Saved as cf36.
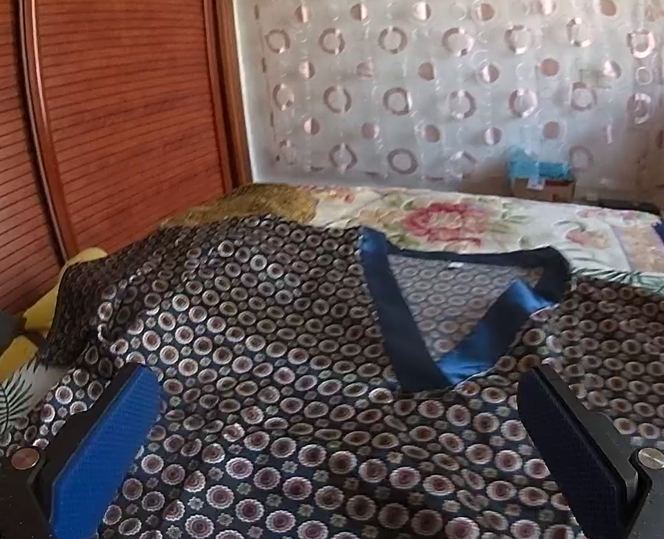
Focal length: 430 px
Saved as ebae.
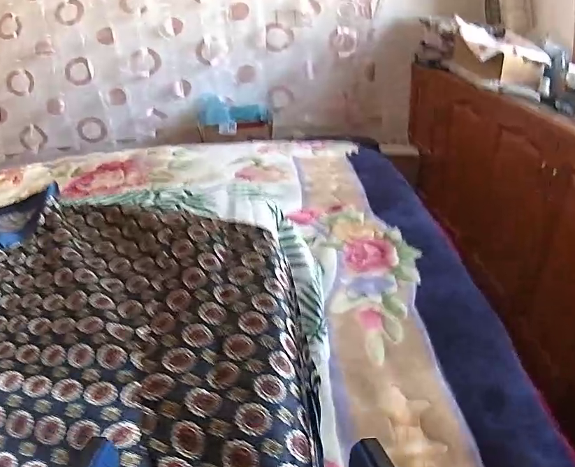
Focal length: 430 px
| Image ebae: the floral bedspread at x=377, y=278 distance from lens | 0.764 m. |
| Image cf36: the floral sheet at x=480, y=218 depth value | 1.275 m. |
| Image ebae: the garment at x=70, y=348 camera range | 0.218 m. |
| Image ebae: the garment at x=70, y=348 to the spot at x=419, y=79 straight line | 2.063 m. |
